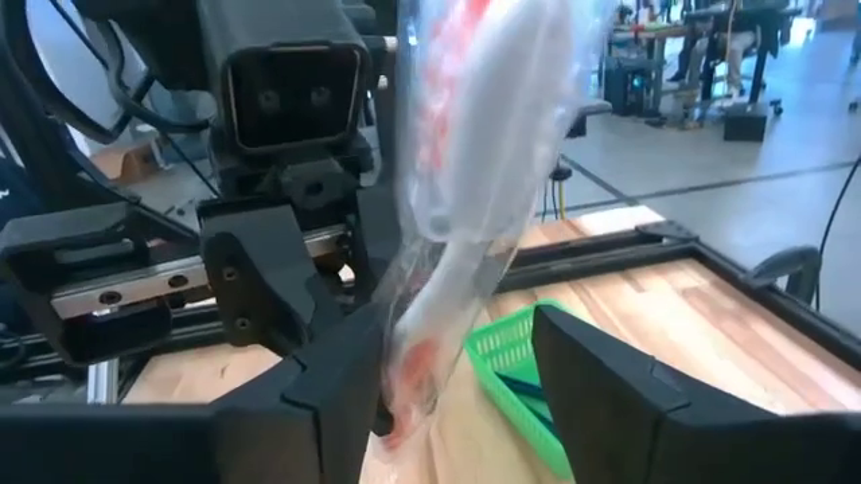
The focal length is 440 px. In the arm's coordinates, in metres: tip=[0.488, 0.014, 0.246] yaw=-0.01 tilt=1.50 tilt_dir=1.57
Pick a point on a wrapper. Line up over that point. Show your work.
Wrapper: at (410, 363)
Going straight down, the gripper lands: below the picture
Error right in the picture ≈ -0.016 m
Error up in the picture ≈ -0.004 m
Picture right, in the arm's axes = (cos(yaw), sin(yaw)) = (cos(-0.01), sin(-0.01)) = (1.000, -0.010)
Picture up, in the arm's axes = (-sin(yaw), cos(yaw)) = (0.010, 1.000)
Move = error right × picture right + error up × picture up = -0.016 × (1.000, -0.010) + (-0.004) × (0.010, 1.000) = (-0.016, -0.004) m
Goal = tip + move = (0.488, 0.014) + (-0.016, -0.004) = (0.472, 0.010) m
Distance to move = √((-0.016)² + (-0.004)²) = 0.016 m
Lined up before moving (within 0.02 m)? 0.016 < 0.02, so yes
